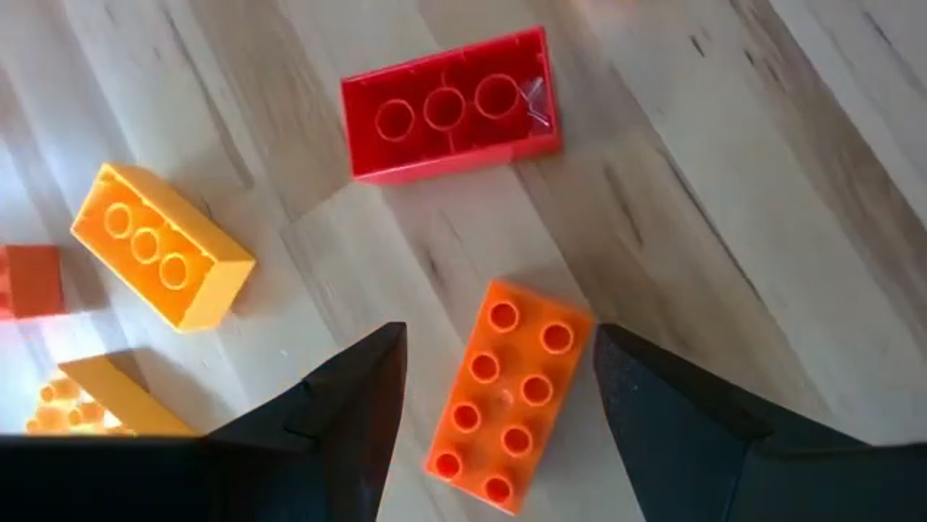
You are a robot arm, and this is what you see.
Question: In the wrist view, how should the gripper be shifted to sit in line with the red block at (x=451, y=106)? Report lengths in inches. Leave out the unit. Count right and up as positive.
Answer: [-1, +2]

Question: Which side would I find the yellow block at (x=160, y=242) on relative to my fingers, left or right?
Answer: left

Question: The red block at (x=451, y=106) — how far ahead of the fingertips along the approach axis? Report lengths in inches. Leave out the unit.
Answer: 2

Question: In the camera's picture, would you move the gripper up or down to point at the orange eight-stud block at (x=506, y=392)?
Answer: down

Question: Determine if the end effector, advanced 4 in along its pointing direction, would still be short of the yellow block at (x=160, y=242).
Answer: no

